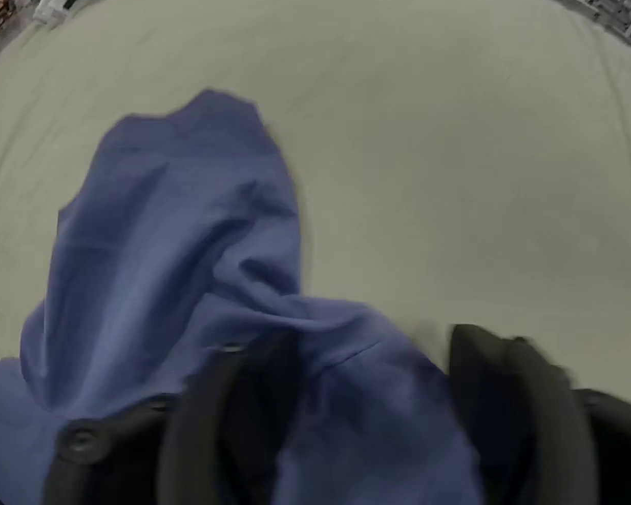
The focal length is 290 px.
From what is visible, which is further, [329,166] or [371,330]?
[329,166]

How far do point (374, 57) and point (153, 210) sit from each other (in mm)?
187

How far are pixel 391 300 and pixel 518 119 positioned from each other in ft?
0.531

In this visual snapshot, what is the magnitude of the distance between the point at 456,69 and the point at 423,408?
0.230m

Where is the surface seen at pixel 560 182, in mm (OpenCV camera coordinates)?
(156, -40, 137)

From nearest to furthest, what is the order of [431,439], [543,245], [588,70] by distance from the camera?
[431,439], [543,245], [588,70]

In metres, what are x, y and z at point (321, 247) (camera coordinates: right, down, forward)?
(0.003, -0.002, 0.137)

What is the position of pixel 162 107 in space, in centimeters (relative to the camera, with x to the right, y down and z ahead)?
(-11.8, -9.8, 18.0)

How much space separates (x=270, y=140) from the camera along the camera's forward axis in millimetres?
161

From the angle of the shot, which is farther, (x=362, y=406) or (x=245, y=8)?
(x=245, y=8)

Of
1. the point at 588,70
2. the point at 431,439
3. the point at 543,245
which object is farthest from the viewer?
the point at 588,70

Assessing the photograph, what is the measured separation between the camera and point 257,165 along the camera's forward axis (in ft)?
0.503

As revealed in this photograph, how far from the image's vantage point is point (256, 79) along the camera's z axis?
182mm

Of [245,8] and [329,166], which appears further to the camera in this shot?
[245,8]

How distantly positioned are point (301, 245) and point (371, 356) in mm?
59

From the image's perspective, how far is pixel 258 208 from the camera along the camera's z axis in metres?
0.146

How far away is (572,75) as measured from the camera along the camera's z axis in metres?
0.175

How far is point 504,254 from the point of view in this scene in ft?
0.415

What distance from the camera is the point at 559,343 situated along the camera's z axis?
0.351 ft

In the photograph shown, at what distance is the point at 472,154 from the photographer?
0.486 feet

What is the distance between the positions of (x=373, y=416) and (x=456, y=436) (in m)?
0.038

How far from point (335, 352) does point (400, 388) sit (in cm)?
3.1

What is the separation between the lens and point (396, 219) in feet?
0.453
